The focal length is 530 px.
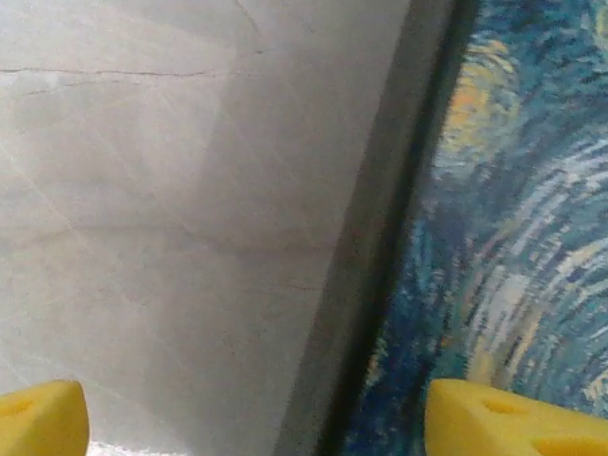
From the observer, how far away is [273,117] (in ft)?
0.532

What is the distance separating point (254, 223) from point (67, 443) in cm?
9.4

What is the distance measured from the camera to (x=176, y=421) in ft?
0.555

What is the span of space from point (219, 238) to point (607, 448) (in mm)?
114

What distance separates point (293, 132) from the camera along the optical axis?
0.166m

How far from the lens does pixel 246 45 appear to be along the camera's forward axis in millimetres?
155

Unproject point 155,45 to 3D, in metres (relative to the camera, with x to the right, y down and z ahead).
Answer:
(-0.042, -0.052, 0.145)

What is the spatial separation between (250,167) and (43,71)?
0.213ft

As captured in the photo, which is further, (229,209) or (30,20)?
(229,209)

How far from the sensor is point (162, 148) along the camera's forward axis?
15.1 centimetres

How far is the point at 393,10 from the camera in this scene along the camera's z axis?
17.1 cm

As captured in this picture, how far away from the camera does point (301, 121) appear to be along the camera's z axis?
0.166 metres

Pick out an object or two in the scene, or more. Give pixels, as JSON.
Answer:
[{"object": "printed lid", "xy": [581, 154]}]

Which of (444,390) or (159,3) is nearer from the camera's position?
(444,390)

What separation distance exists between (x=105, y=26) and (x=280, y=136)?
6.0cm

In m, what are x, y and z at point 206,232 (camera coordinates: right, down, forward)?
(-0.030, 0.001, 0.161)

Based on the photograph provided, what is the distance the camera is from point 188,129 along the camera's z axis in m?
0.153
